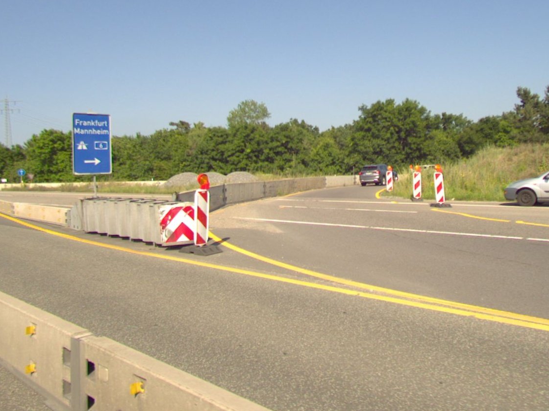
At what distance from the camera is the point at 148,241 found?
10.6m

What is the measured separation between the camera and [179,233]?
9892 millimetres

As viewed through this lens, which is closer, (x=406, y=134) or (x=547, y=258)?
(x=547, y=258)

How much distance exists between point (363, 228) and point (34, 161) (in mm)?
77805

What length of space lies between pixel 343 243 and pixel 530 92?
3987 cm

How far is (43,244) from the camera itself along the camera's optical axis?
1169 centimetres

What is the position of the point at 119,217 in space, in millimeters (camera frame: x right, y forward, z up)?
(-3518, 11600, -246)

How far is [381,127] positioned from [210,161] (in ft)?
84.7

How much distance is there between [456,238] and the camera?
9.36 m

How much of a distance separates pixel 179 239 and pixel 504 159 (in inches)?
911

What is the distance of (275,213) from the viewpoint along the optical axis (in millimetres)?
16312

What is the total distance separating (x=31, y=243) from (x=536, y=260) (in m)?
10.8

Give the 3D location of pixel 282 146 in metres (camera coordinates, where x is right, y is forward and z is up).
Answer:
(1.22, 69.77, 8.24)

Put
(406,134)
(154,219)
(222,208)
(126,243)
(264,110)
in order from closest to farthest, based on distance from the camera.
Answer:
(154,219)
(126,243)
(222,208)
(406,134)
(264,110)

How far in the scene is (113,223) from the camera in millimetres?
11968

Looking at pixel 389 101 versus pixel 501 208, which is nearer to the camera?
pixel 501 208

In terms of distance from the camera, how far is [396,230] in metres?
10.7

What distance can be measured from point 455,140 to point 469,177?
4735 cm

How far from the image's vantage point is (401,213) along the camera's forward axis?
47.9 feet

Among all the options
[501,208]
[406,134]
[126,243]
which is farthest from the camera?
[406,134]

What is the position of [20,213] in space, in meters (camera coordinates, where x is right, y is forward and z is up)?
(-9.12, 18.54, -0.24)

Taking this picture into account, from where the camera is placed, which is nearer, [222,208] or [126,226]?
[126,226]

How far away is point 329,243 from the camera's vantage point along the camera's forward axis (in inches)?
379
